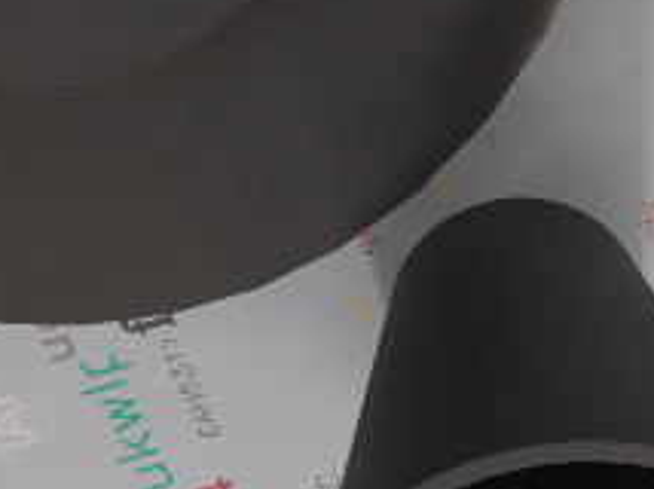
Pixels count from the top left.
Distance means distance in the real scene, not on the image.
The point at column 383, row 169 lies at a distance from the point at column 163, row 447 of about 8.9 cm.
The distance separating the point at column 117, row 435 and the point at column 417, row 22 is roughly 11.7 cm.
In this image, the depth of the point at column 187, row 304 is roughly 25.7 cm.
